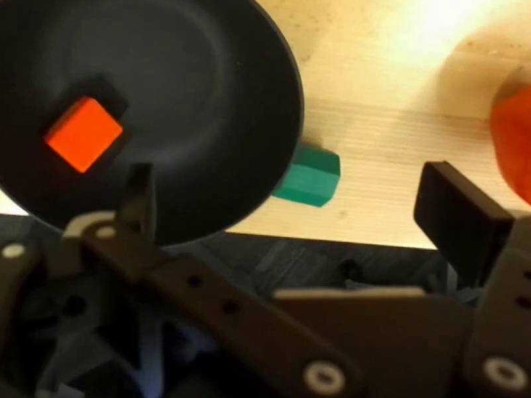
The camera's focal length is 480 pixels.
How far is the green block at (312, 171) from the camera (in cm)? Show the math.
Real size ≈ 3.9 cm
Edge pixels: (299, 203), (322, 147)
Size in pixels = sqrt((322 - 299)^2 + (203 - 147)^2) = 61 px
Depth = focal length * real size / size in pixels = 480 * 3.9 / 61 = 30.7 cm
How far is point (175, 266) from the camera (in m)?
0.093
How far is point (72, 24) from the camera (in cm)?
27.1
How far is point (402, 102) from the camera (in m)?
0.319
